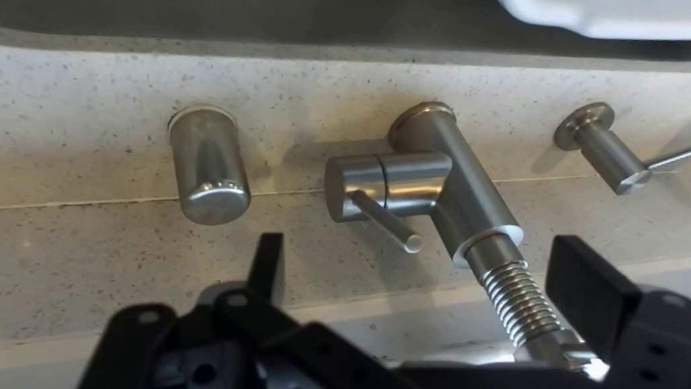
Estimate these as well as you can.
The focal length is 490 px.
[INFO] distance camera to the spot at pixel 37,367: 0.271 metres
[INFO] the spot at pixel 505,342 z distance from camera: 0.363 metres
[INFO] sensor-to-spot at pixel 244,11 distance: 0.323 metres
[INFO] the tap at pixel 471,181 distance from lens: 0.331 metres
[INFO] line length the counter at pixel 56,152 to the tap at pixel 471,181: 0.272 metres
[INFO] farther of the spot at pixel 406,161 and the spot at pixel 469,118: The spot at pixel 469,118
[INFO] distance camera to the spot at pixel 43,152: 0.306 metres
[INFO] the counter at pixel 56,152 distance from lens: 0.309 metres
